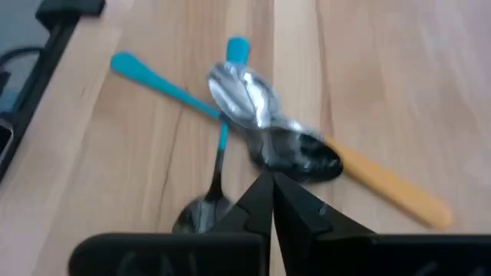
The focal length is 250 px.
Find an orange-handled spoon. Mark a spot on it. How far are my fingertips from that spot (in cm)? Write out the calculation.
Where the fingertips would meet: at (270, 181), depth: about 10.9 cm
Orange-handled spoon: at (387, 186), depth: about 16.8 cm
Forward = object depth - fingertip depth = 16.8 - 10.9 = 5.9 cm
Right of the fingertips: about 8.5 cm
Down from the fingertips: about 1.4 cm
Total distance = sqrt(forward^2 + right^2 + down^2) = sqrt(5.9^2 + 8.5^2 + 1.4^2) = 10.4 cm
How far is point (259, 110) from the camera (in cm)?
17.9
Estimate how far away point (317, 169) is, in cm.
15.2
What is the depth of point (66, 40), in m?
0.222
